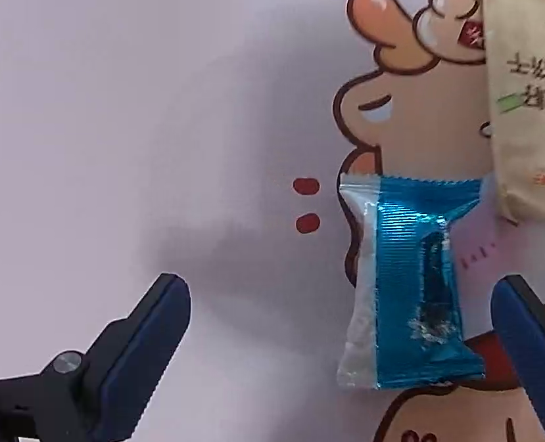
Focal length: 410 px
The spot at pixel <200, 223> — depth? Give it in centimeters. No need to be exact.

Estimated at 16 cm.

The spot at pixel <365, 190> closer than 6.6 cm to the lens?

No

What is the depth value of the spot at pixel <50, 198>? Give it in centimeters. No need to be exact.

Somewhere near 18 cm.

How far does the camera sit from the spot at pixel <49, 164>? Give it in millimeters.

I'd say 178 mm.

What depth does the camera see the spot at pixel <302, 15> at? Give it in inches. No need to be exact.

Roughly 6 in from the viewpoint.

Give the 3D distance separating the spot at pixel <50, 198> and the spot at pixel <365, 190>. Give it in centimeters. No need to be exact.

roughly 15 cm

